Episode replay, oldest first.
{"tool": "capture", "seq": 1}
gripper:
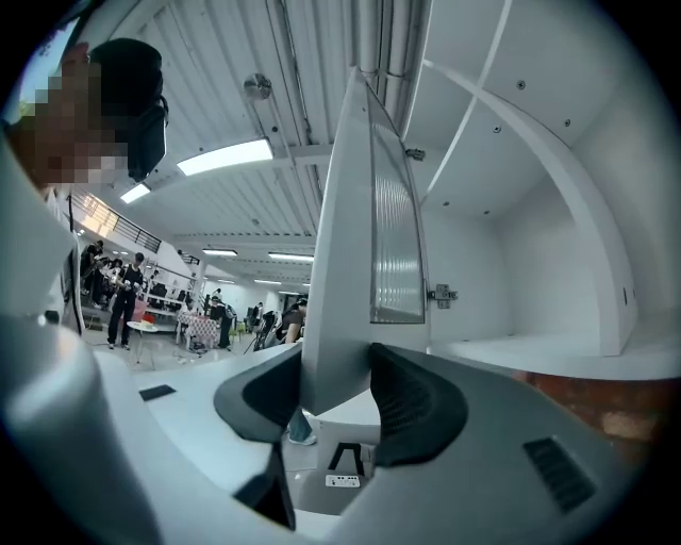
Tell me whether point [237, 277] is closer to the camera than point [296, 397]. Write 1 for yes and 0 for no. 0
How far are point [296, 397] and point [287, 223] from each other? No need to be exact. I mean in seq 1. 3.1 m
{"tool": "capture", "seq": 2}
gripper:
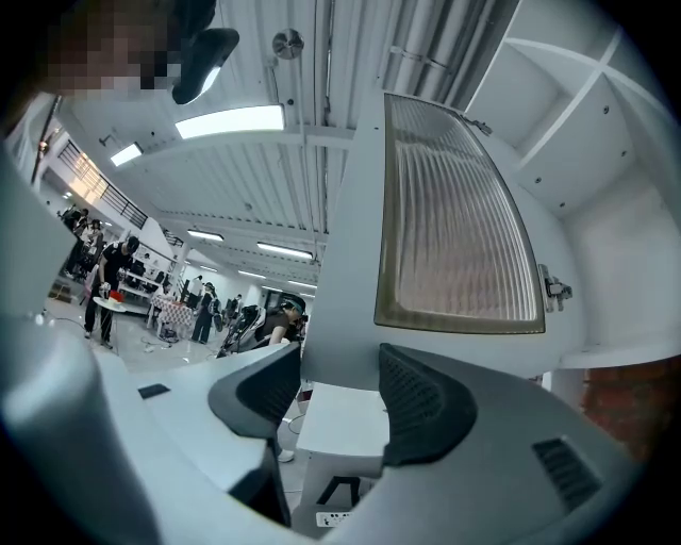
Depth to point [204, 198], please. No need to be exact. 2.4 m
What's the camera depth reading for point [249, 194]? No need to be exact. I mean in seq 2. 2.2 m
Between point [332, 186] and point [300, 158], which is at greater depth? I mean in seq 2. point [332, 186]
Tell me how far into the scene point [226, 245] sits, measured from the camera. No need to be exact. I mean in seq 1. 3.6 m
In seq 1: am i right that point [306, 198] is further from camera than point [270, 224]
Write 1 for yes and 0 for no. 0
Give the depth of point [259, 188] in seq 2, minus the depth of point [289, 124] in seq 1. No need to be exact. 0.9 m
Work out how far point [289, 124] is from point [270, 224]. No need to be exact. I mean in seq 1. 2.0 m
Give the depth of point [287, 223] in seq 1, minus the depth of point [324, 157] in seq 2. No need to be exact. 1.3 m
